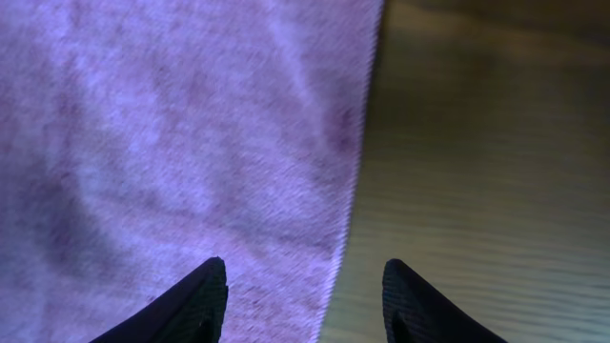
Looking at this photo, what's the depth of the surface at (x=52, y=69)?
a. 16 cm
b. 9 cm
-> a.
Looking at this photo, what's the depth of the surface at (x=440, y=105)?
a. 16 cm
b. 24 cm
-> a.
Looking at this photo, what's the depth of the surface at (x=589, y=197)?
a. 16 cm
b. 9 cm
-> a.
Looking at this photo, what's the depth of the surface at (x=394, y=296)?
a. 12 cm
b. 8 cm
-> b.
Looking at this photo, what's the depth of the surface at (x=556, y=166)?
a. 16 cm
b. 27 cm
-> a.
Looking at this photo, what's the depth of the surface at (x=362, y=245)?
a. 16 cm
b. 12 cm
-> a.
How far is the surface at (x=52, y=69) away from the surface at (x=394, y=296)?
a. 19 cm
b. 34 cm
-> a.
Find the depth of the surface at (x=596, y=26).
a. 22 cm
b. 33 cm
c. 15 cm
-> c.
